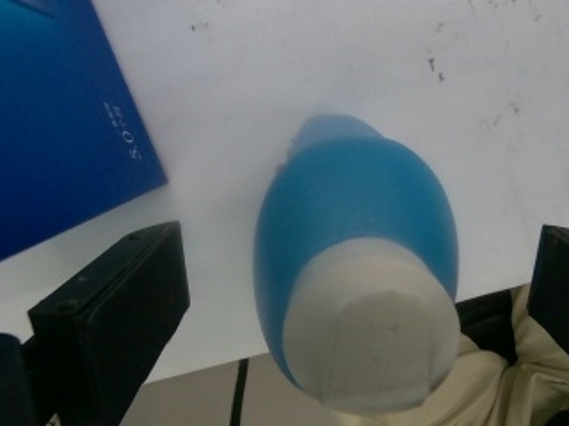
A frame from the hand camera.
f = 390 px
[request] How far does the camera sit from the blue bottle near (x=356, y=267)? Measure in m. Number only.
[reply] 0.067
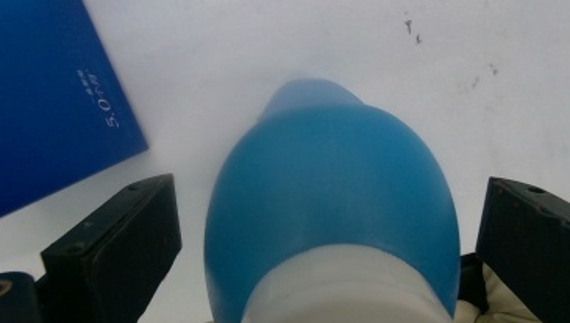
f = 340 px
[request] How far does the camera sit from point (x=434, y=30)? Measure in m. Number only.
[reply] 0.203
